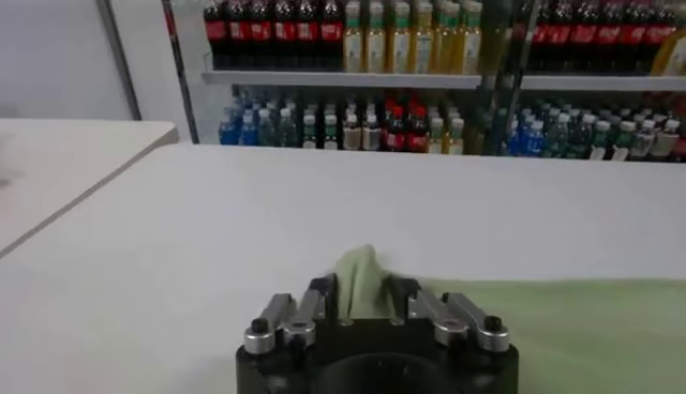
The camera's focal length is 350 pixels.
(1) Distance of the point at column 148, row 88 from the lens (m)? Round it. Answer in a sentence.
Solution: Its depth is about 1.8 meters.
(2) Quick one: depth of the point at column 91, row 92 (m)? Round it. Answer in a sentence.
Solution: I'd say 1.8 meters.
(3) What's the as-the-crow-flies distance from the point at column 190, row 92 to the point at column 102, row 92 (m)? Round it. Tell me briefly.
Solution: Looks like 1.1 meters.
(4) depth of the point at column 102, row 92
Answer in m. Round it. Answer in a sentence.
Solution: I'd say 1.8 meters.
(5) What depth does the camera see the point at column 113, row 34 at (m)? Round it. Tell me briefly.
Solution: Close to 1.7 meters.
